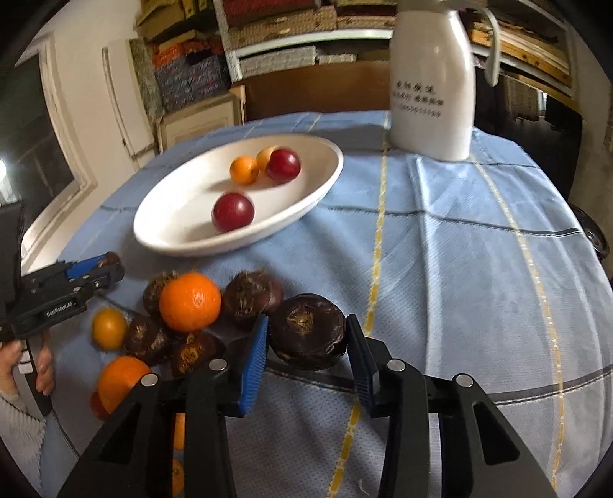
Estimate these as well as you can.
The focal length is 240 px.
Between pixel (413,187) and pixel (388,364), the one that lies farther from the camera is pixel (413,187).
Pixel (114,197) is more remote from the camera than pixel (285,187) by fourteen centimetres.
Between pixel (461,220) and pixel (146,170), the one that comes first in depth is pixel (461,220).
